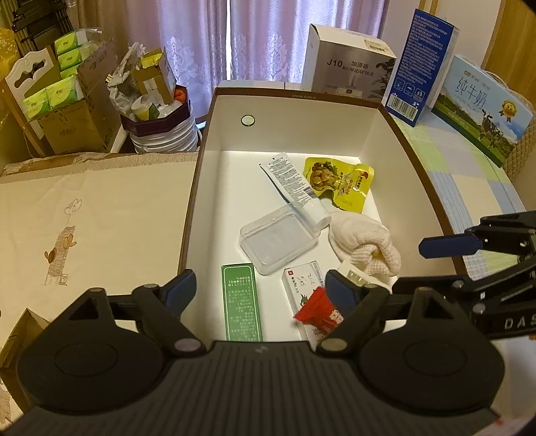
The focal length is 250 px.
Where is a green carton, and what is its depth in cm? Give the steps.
Location: (242, 302)
Endpoints: (223, 305), (258, 301)
Apparent span = sqrt((258 - 223)**2 + (305 - 301)**2) = 35 px
Physical span ~ 3.0 cm
Distance = focal length * physical span / apparent span = 250 * 3.0 / 35 = 21.4 cm
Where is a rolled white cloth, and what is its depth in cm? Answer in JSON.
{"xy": [361, 244], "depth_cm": 26.4}
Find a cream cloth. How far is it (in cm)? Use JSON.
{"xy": [83, 217], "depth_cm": 62.8}
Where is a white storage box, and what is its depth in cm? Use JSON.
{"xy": [201, 168], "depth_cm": 22.5}
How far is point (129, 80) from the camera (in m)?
0.751
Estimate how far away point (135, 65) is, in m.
0.737
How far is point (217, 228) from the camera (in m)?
0.312
